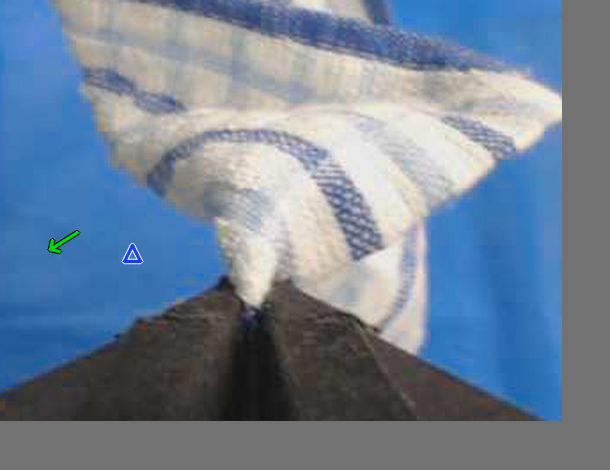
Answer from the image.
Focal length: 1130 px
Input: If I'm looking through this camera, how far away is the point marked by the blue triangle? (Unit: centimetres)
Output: 63.0
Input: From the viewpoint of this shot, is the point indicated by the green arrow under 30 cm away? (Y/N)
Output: N
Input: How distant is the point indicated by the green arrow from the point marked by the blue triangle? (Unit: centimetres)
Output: 4.7
